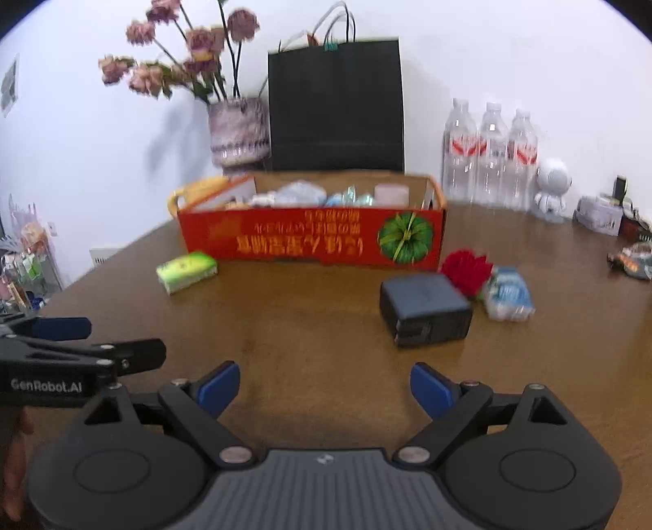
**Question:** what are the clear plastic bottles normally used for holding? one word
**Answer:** water

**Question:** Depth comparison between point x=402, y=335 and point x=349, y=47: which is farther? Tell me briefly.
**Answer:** Point x=349, y=47, I'd say.

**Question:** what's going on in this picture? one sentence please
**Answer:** a black robot gripper with blue pads faces a brown table holding a red cardboard box, a vase of flowers, a black paper bag, some bottles and a few small items, with another gripper arm at the left.

